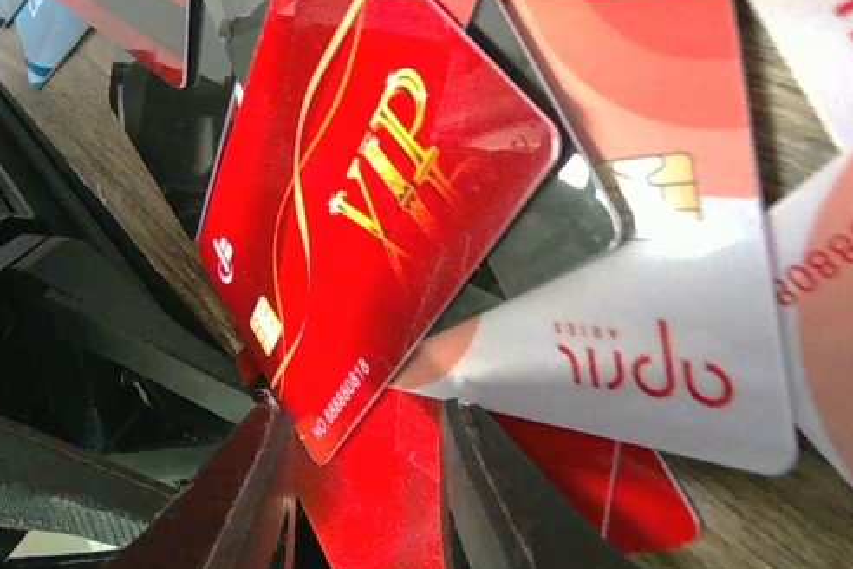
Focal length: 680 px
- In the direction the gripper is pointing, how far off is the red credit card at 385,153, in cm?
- 1.6 centimetres.
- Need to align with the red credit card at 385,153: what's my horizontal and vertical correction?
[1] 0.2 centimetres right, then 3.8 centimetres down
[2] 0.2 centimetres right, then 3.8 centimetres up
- 2
